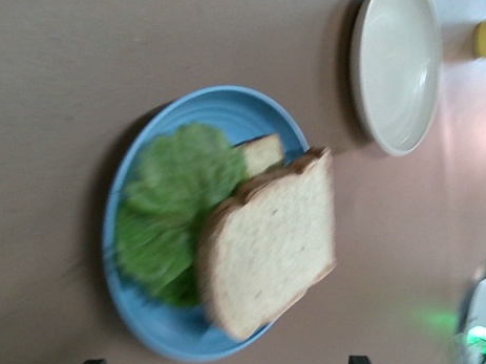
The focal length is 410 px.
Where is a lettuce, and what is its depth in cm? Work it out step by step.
Position in the image: (188, 169)
Opposite edges: (146, 286), (206, 125)
Apparent span = sqrt((206 - 146)^2 + (286 - 125)^2) = 172 px
True span: about 10.9 cm
Depth = focal length * true span / apparent span = 410 * 10.9 / 172 = 26.0 cm
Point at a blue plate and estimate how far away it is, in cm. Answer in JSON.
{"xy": [180, 334], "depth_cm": 30.0}
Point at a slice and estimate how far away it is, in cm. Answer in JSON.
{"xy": [266, 248], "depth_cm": 29.1}
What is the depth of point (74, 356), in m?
0.26
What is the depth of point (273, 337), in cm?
39.9
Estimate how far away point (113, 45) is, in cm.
25.1
